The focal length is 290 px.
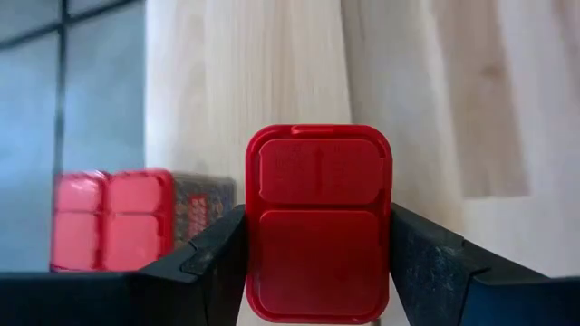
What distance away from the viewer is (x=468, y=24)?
234 millimetres

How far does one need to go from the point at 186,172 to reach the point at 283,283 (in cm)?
19.3

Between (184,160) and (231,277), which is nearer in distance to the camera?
(231,277)

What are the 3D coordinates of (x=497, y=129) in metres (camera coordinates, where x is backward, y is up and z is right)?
(-0.220, 0.028, 0.156)

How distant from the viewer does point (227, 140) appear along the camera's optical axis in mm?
249

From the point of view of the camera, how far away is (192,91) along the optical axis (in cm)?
26.7

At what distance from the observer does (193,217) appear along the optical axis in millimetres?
184

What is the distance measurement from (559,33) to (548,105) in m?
0.054

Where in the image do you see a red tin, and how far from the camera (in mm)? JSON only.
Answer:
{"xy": [318, 222], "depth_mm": 91}

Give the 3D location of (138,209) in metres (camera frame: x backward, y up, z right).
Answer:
(-0.170, -0.026, -0.090)

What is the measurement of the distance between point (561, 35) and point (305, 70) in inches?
7.38

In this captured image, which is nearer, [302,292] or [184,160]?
[302,292]

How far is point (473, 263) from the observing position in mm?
61

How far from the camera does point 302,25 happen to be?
0.235 metres

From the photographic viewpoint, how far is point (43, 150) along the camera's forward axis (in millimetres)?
1635

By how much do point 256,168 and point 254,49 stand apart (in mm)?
185

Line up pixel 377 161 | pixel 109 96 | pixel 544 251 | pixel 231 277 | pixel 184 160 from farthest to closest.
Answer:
pixel 109 96 > pixel 184 160 > pixel 544 251 > pixel 377 161 > pixel 231 277

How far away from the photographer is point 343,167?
3.54 inches
